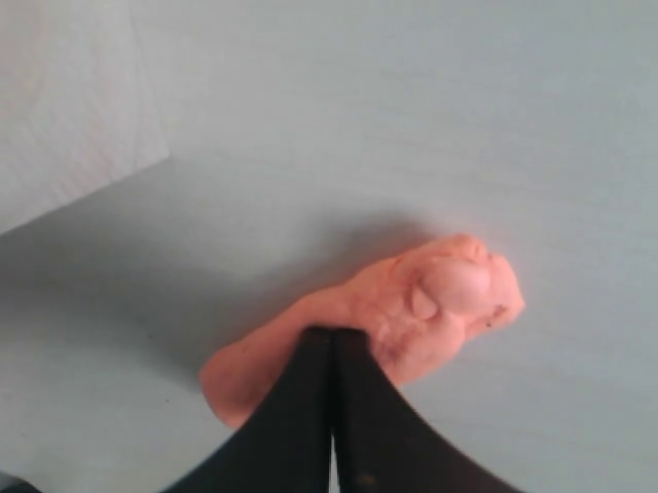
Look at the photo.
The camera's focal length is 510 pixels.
> How far does the camera sit from the spot at (x=460, y=122)?
11.2 centimetres
> How far into the scene is the spot at (x=409, y=115), counting from the camera?
11.3 centimetres
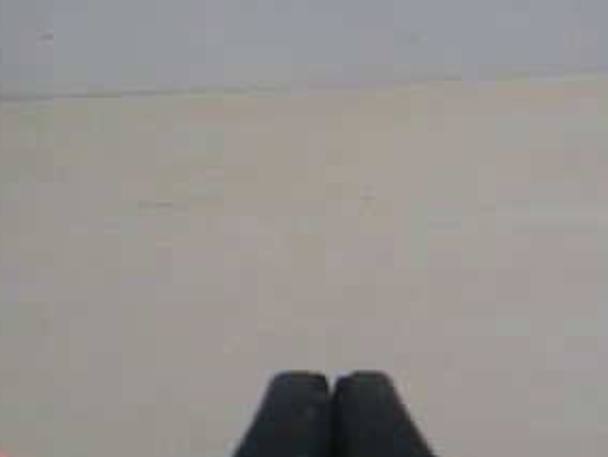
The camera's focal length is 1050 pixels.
> How far does the camera sit from the spot at (x=188, y=15)?
65.6 centimetres
> How far into the scene is the spot at (x=336, y=419), counting from the camera?
10.4 centimetres
